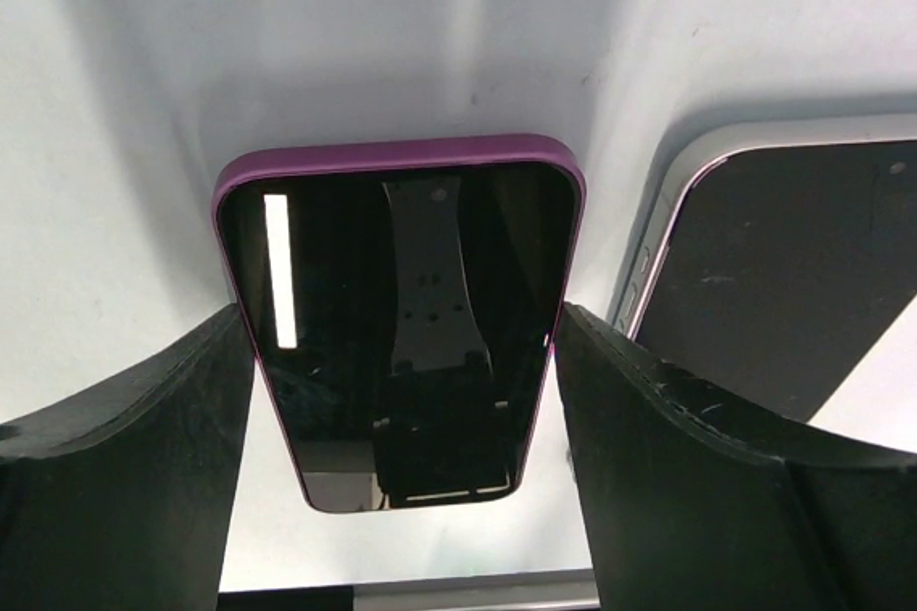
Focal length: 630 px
Q: What is the fingertip distance to the purple phone, in centimeters? Just the number.
A: 1.9
